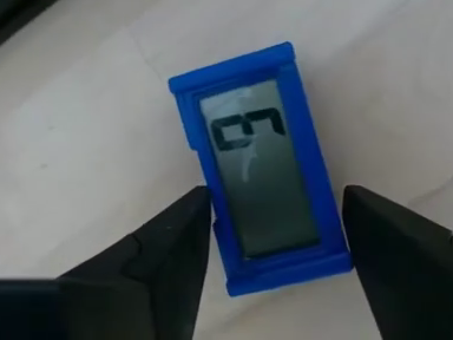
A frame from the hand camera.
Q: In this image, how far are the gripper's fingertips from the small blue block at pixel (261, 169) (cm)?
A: 1.2 cm
